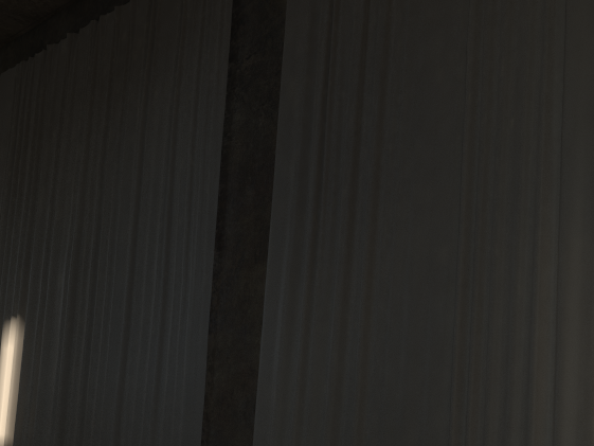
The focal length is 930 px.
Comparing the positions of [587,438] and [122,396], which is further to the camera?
[122,396]

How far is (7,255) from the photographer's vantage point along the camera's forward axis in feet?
48.2

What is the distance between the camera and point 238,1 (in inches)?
488

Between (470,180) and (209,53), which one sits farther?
(209,53)

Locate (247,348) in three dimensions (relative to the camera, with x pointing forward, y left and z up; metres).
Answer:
(10.56, 0.57, -1.41)

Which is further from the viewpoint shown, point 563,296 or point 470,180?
point 470,180

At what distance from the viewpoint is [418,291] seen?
8.84 meters

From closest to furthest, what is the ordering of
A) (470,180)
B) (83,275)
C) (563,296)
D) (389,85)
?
(563,296)
(470,180)
(389,85)
(83,275)

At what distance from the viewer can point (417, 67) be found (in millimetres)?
9695

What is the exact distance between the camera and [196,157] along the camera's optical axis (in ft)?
39.0

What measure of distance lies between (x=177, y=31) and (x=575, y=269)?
23.0 ft

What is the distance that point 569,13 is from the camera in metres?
8.57

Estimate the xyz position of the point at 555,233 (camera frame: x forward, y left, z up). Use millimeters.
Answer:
(8085, -2214, -91)

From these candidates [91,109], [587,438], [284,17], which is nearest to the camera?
[587,438]

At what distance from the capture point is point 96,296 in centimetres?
1264

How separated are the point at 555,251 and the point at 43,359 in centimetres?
793

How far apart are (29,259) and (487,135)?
8027mm

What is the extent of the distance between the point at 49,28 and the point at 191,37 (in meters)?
4.12

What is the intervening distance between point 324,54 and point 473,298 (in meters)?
3.59

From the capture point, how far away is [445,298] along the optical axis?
339 inches

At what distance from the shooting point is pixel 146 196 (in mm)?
12469

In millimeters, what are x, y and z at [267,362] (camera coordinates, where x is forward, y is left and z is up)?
(10017, 324, -1494)

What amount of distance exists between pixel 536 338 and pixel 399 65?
3425 mm
